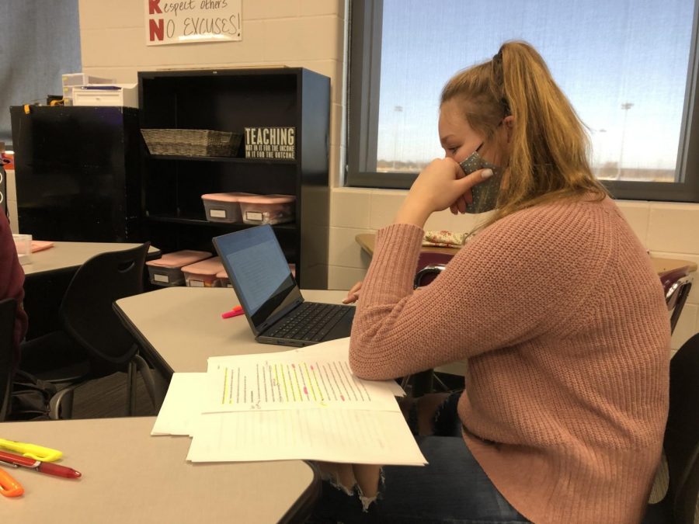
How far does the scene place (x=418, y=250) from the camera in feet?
3.36

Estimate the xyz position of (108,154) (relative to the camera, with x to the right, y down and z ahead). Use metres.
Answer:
(-1.21, -0.54, 2.81)

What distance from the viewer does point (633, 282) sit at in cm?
80

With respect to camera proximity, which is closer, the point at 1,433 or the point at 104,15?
the point at 1,433

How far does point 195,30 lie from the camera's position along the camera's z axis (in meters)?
3.03

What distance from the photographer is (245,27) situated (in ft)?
9.66

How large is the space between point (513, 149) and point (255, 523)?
2.26ft

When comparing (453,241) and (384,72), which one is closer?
(453,241)

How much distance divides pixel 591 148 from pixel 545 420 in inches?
18.6

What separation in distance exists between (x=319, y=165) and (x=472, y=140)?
6.01ft

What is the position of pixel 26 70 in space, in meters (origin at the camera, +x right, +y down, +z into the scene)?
(-2.20, -1.31, 3.84)

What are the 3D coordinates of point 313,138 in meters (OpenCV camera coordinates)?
(-0.17, -0.59, 2.70)

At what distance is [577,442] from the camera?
83cm

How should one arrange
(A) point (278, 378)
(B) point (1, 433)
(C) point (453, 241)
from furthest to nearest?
(C) point (453, 241) > (A) point (278, 378) > (B) point (1, 433)

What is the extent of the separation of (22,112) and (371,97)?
1.81m

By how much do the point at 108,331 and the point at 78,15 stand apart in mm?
2722

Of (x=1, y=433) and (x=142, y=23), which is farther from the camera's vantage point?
(x=142, y=23)

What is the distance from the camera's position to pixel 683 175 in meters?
2.52

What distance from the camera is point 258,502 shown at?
63 cm

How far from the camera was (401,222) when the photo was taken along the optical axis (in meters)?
1.05

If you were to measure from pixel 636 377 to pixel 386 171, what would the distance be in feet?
7.55

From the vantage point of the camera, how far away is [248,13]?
2.92 metres

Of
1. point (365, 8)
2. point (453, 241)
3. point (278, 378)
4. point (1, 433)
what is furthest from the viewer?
point (365, 8)
